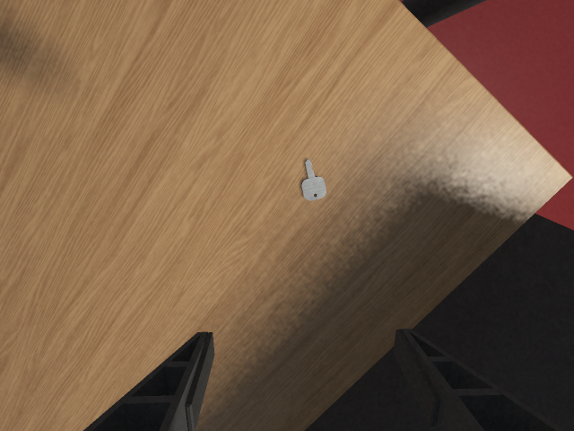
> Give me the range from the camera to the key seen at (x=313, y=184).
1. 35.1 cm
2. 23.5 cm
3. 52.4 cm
1
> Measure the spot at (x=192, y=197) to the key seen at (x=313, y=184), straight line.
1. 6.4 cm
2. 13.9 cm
2
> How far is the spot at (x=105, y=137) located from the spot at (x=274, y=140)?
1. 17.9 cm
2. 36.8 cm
1
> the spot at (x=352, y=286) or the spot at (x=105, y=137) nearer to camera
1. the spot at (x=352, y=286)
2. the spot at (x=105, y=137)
2
